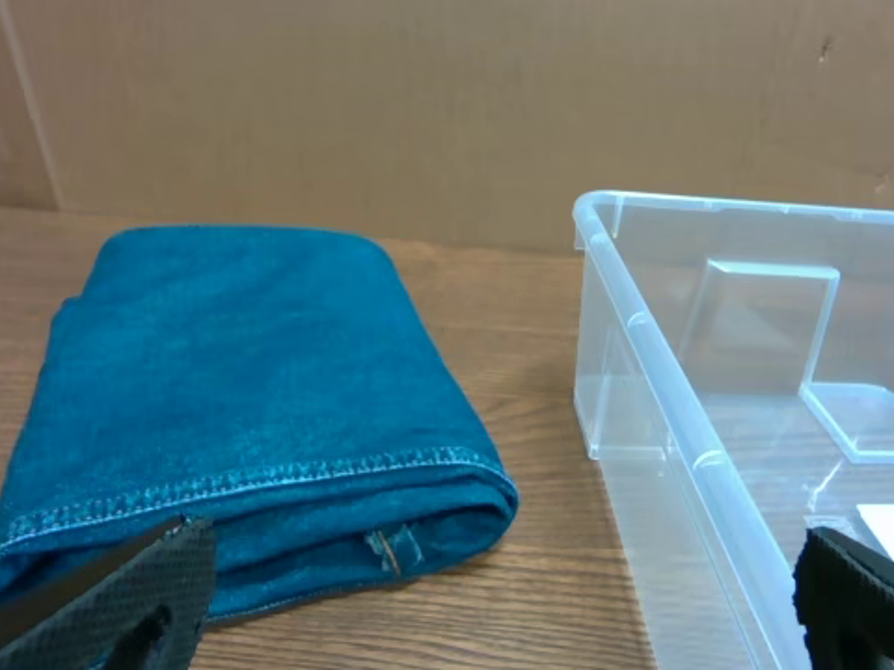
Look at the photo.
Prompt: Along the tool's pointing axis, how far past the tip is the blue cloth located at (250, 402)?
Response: 7.0 inches

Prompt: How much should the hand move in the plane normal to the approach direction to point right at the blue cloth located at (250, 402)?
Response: left: 4.8 inches / down: 3.3 inches

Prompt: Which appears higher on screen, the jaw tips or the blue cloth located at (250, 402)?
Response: the blue cloth located at (250, 402)

